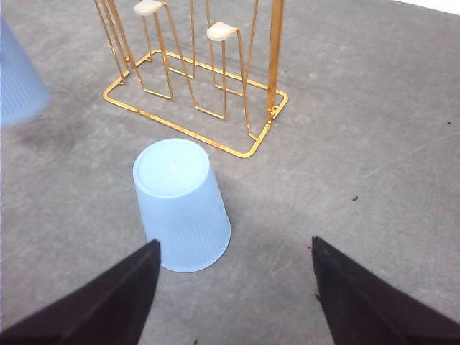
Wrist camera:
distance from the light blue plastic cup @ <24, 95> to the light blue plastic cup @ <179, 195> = 20.9 centimeters
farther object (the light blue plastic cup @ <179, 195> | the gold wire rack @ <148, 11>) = the gold wire rack
